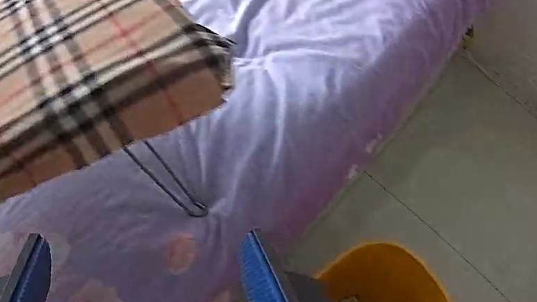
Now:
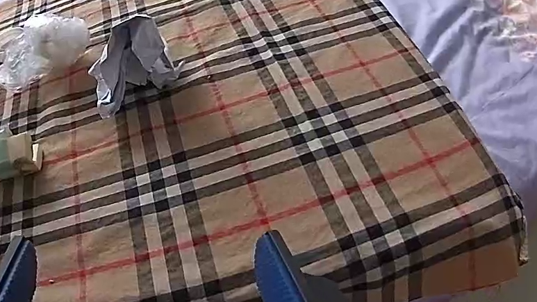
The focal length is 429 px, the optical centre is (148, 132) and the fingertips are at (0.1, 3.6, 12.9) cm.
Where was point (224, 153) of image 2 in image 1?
out of view
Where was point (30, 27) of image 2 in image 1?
out of view
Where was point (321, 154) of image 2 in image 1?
[39, 54]
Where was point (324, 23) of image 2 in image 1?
out of view
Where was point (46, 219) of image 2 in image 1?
out of view
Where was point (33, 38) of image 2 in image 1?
out of view
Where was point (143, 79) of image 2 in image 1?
out of view
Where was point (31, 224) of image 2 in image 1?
out of view
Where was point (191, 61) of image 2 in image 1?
out of view
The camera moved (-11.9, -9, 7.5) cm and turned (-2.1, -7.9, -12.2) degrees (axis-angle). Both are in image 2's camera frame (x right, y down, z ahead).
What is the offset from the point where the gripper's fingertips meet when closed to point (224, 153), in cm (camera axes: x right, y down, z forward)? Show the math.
Same point in image 1: out of view, so can't triangulate
Estimated depth: about 24.8 cm
Right of the camera = (x - centre x) * depth / focal length = (224 - 148) * 24.8 / 429 = 4.4 cm
Down from the camera = (y - centre y) * depth / focal length = (153 - 132) * 24.8 / 429 = 1.2 cm
Offset = (right, down, depth) - fingertips = (4.4, 1.2, 24.8) - (0.1, 3.6, 12.9) = (4.3, -2.4, 11.9) cm
Between the fingers? no
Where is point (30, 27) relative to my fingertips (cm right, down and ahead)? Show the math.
Same point in image 1: out of view, so can't triangulate
Estimated depth: about 32.1 cm
Right of the camera: about -9.3 cm
Down from the camera: about -8.3 cm
Offset = (right, down, depth) - fingertips = (-9.3, -8.3, 32.1) - (0.1, 3.6, 12.9) = (-9.4, -11.9, 19.2) cm
Between the fingers? no
